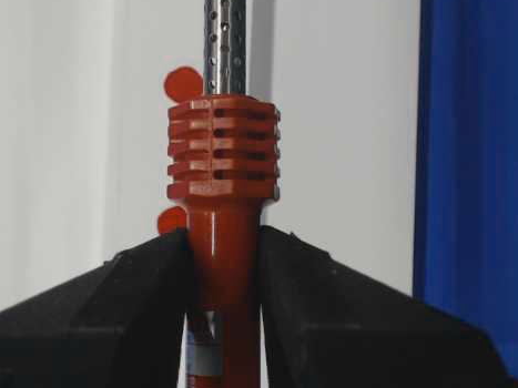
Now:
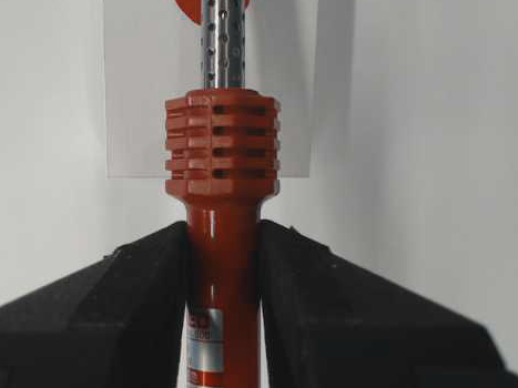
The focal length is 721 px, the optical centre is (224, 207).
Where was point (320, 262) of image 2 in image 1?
on the gripper
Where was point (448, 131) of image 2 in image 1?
hidden
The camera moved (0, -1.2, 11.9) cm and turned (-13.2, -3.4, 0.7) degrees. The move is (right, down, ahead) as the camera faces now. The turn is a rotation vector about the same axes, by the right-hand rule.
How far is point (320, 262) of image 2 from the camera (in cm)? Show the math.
Match in image 1: it moves with the camera, so can't triangulate
Depth by eye ≈ 11.8 cm
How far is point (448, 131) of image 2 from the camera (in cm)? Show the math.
Match in image 1: hidden, so can't triangulate
Depth by eye ≈ 21.9 cm
